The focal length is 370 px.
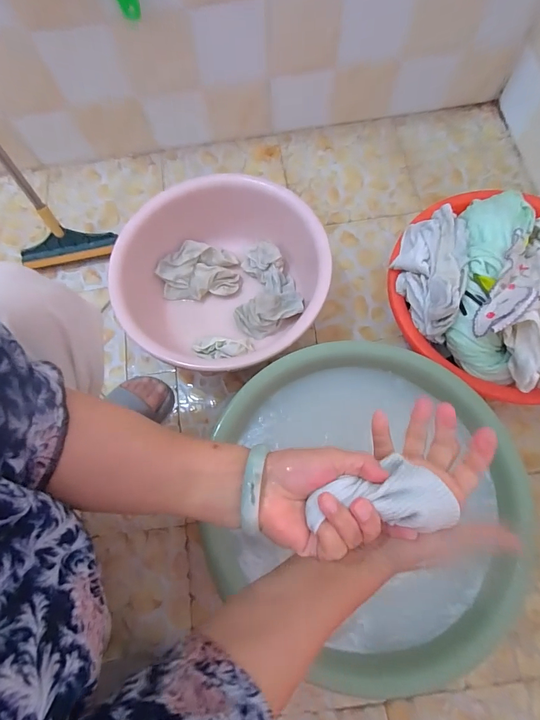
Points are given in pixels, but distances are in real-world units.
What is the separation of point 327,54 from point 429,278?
55.5 cm

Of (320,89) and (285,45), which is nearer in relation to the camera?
(285,45)

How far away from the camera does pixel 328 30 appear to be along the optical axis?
2.373 feet

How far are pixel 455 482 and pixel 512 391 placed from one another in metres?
0.327

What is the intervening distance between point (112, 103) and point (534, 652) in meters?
1.308

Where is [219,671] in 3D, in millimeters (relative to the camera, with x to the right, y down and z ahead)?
(-38, 234, 276)

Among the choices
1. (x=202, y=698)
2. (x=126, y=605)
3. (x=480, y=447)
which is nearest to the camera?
(x=202, y=698)

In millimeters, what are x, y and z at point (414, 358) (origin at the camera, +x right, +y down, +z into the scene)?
(223, -3, 568)

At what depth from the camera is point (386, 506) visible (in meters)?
0.293

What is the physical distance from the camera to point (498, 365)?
1.888ft

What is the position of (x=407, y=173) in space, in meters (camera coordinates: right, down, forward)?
(0.336, -0.454, 0.896)

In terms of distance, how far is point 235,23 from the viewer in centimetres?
69.2

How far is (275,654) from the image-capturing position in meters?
0.285

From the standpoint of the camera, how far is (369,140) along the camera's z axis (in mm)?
925

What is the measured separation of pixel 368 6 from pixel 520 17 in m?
0.310

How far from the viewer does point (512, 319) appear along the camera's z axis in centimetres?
50.3

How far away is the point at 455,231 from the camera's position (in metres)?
0.615

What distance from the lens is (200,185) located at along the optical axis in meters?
0.709

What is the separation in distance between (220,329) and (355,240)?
14.36 inches

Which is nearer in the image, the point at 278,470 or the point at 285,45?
the point at 278,470

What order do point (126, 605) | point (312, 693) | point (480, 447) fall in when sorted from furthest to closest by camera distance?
1. point (126, 605)
2. point (312, 693)
3. point (480, 447)

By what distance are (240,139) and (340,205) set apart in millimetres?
324

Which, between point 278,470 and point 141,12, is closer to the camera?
point 278,470
